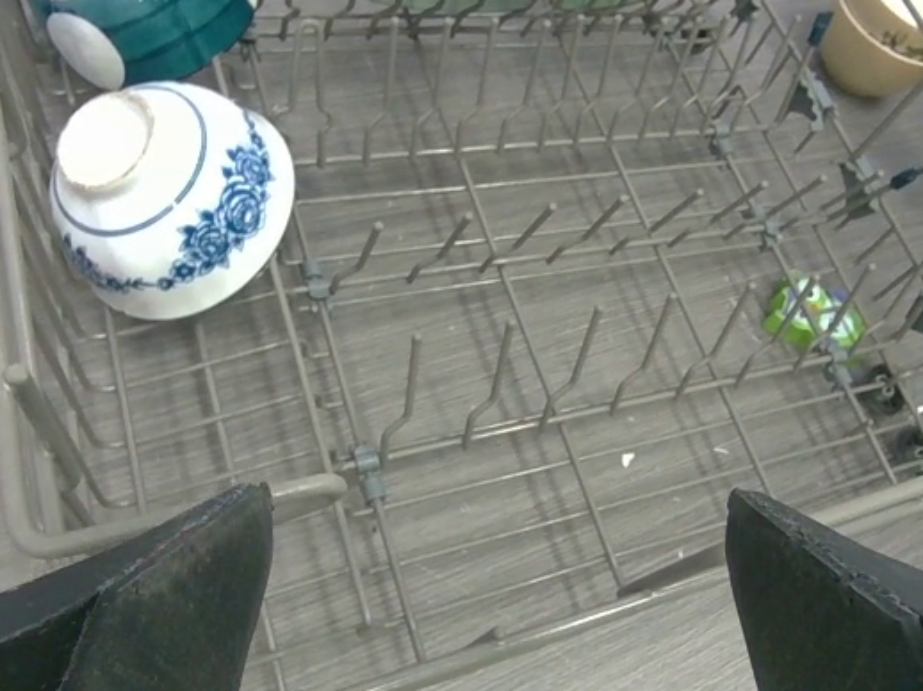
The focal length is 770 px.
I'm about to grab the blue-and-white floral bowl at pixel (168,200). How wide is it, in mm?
approximately 105 mm
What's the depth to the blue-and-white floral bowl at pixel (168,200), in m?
approximately 0.326 m
